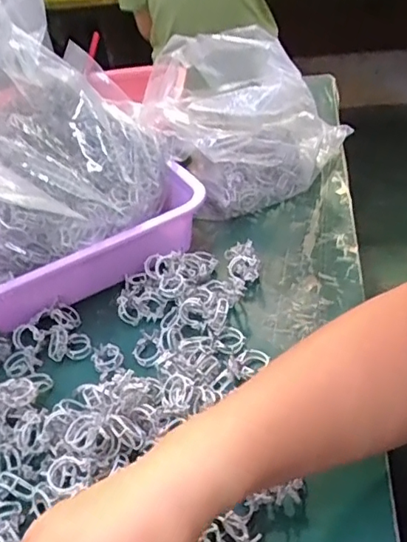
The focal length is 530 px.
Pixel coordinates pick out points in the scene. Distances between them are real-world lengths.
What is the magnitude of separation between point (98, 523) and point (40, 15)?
39.8cm

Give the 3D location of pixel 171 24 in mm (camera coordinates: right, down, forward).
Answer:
(-71, -549, 1207)

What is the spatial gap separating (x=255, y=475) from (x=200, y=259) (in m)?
0.303

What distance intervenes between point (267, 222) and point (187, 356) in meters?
0.225

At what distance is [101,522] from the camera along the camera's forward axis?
23.1 centimetres

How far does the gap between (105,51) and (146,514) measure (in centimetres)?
214.0

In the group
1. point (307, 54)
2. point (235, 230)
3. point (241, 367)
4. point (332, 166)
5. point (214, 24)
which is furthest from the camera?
point (307, 54)

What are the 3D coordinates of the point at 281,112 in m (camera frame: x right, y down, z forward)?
(0.088, -0.176, 0.600)

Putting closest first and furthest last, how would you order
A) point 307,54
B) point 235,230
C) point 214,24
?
point 235,230 < point 214,24 < point 307,54

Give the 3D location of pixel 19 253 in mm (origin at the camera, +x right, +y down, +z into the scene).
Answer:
(-180, -16, 521)

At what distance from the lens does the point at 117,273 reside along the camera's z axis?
52.9 centimetres

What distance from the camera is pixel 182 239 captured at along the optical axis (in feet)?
1.794

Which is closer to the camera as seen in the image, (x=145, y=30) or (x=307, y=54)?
(x=145, y=30)

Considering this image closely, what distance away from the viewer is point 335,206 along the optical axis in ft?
1.957

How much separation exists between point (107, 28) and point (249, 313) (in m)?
1.676

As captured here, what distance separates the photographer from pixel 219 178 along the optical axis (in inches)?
23.38

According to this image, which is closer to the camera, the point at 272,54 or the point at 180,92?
the point at 272,54

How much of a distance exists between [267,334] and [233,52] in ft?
1.138

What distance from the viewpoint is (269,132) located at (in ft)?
1.990

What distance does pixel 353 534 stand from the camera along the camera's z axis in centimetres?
32.9

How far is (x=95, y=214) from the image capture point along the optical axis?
49.4 centimetres

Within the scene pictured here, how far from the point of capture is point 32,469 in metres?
0.387

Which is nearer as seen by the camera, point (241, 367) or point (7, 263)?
point (241, 367)
